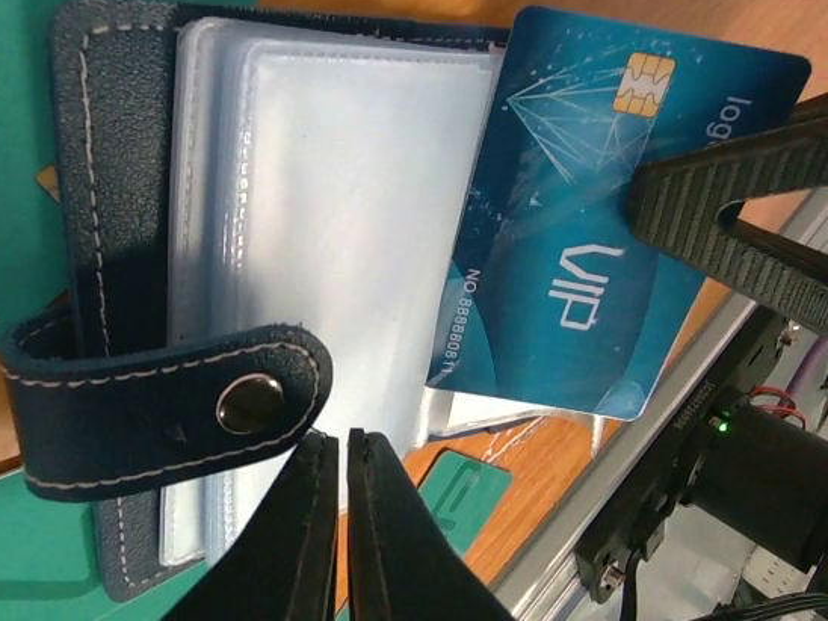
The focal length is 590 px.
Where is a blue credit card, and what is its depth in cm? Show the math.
Position in the image: (564, 312)
Endpoints: (569, 408), (664, 32)
Apparent size = √((664 - 569)² + (408 - 32)²) = 388 px
Actual size ≈ 8.3 cm
Distance = focal length · actual size / apparent size = 590 · 8.3 / 388 = 12.6 cm
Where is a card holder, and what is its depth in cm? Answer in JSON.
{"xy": [114, 46], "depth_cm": 7.4}
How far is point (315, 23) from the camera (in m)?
0.090
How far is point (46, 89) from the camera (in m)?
0.073
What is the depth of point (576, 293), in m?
0.128
